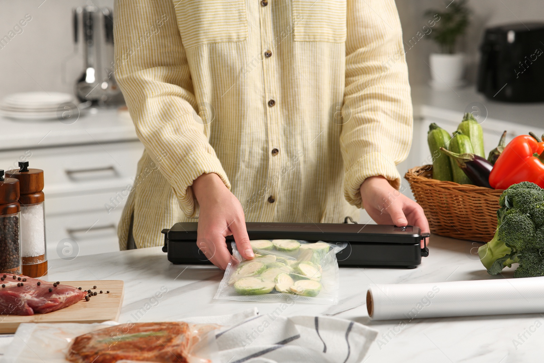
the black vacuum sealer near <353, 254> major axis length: 37 cm
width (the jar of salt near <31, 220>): 3 cm
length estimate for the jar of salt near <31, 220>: 16 cm
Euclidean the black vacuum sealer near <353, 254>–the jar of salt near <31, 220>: 45 cm
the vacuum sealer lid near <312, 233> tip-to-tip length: 36 cm
